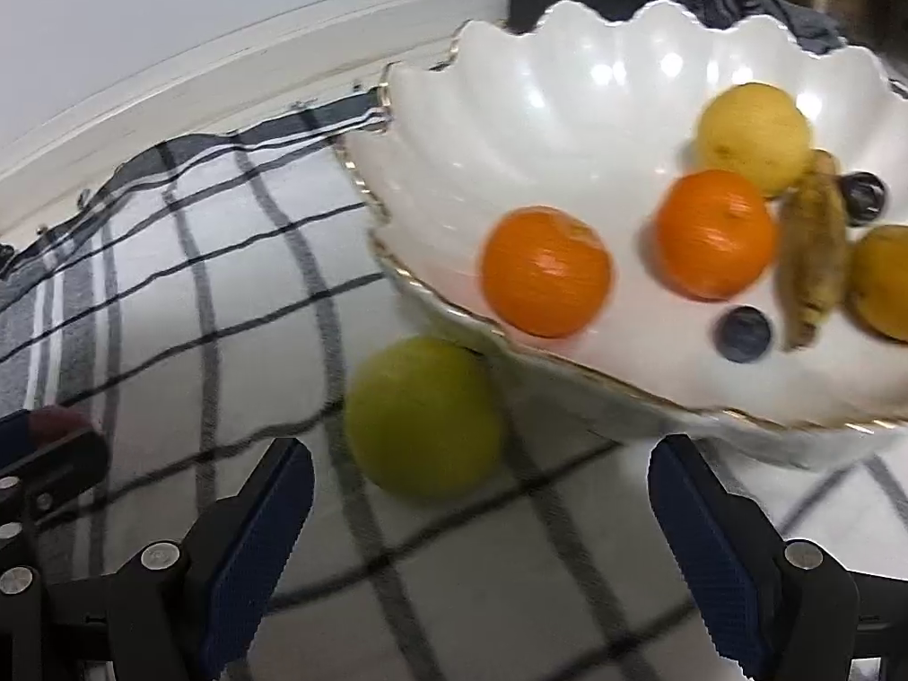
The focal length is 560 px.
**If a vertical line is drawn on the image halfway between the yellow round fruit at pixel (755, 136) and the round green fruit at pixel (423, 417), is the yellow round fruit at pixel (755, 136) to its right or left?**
right

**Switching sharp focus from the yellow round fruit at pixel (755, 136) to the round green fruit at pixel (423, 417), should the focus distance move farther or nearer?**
nearer

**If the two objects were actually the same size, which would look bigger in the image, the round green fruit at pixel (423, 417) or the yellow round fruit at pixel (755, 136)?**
the round green fruit

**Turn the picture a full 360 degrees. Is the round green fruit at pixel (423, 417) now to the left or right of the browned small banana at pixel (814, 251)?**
left

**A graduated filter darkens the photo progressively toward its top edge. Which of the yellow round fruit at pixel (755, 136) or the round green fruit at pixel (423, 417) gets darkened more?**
the yellow round fruit

